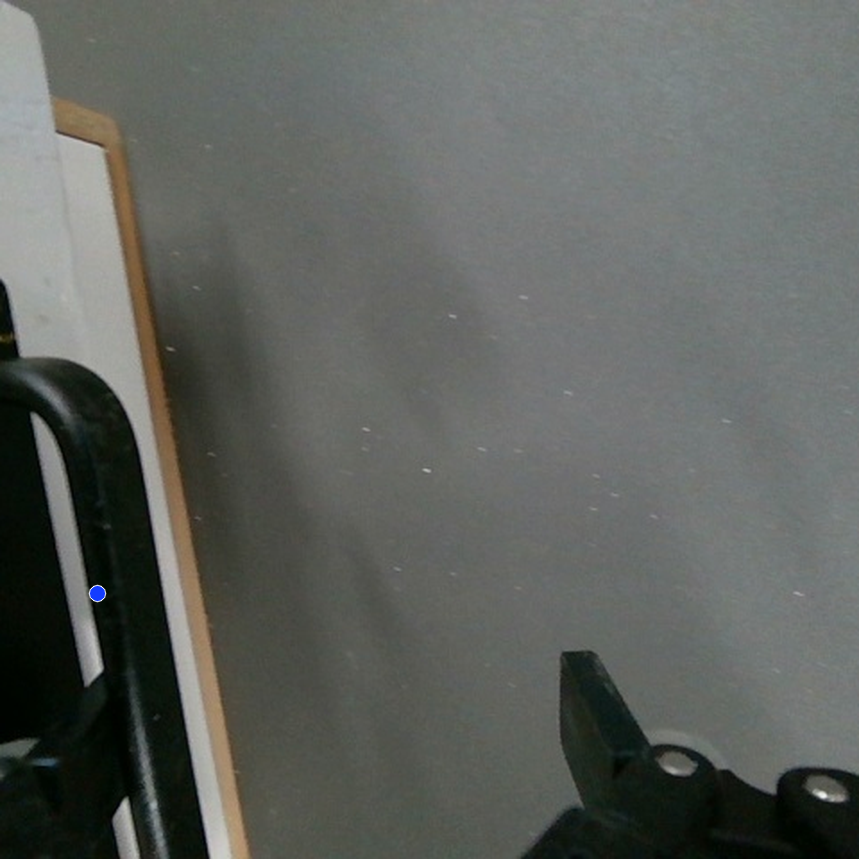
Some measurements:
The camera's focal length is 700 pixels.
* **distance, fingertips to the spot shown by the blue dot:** 3 inches
